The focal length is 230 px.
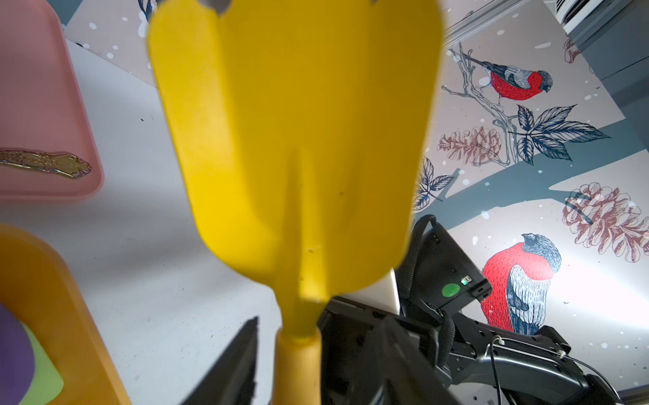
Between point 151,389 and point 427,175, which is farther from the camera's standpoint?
point 427,175

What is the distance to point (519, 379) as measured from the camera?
228mm

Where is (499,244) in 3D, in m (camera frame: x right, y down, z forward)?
(0.520, 0.125, 0.659)

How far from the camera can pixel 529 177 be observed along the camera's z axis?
64.3 centimetres

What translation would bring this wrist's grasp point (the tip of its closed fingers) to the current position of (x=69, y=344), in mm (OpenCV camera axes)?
(-174, 45, 62)

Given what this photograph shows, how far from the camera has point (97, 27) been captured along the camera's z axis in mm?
336

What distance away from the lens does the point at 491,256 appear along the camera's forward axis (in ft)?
2.178

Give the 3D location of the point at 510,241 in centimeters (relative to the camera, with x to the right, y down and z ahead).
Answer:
(54.6, 11.8, 65.1)

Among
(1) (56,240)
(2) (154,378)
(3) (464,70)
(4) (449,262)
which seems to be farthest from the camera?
(3) (464,70)

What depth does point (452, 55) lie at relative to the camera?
0.708 metres

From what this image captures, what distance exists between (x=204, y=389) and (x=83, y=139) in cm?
33.3

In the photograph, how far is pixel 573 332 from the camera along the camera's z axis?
23.85 inches

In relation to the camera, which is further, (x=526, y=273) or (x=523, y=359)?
(x=526, y=273)

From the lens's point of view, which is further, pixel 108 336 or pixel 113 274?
pixel 113 274

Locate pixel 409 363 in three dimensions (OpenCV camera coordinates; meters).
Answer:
(0.027, 0.047, 0.070)

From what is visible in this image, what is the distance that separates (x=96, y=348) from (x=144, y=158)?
25.7 centimetres

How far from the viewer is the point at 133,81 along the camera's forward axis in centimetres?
37.7

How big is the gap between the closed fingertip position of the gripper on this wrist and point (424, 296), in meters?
0.131

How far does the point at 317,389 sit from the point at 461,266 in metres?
0.157

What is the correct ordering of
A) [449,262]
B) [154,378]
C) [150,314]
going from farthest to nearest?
[150,314] > [154,378] > [449,262]

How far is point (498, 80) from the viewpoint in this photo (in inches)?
26.41

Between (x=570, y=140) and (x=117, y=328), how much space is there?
3.282ft

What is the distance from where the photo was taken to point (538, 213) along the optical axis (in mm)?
635

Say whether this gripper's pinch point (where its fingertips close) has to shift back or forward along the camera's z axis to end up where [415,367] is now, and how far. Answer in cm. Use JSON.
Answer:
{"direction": "back", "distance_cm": 2.7}

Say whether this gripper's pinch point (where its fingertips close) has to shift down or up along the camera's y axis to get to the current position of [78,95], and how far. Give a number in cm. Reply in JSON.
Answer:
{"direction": "up", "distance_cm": 16.6}

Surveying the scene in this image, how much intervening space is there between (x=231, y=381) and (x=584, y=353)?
95.9 cm

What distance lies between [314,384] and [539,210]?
32.95 inches
